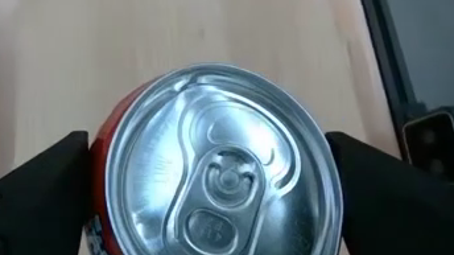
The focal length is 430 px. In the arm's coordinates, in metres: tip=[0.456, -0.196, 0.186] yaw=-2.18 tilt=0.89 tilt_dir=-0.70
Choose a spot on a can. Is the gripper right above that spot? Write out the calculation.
Can: pixel (213, 227)
Going straight down, the gripper lands at: (208, 154)
Offset right in the picture: about -0.001 m
Offset up in the picture: about -0.019 m
Picture right, in the arm's axes = (cos(yaw), sin(yaw)) = (cos(-2.18), sin(-2.18)) = (-0.572, -0.820)
Picture up, in the arm's axes = (-sin(yaw), cos(yaw)) = (0.820, -0.572)
Move = offset right * picture right + offset up * picture up = -0.001 * (-0.572, -0.820) + (-0.019) * (0.820, -0.572) = (-0.015, 0.012) m
Goal = tip + move = (0.456, -0.196) + (-0.015, 0.012) = (0.441, -0.184) m
Distance to move = sqrt((-0.015)^2 + 0.012^2) = 0.019 m
Lined up (within 0.02 m)? 0.019 < 0.02, so yes
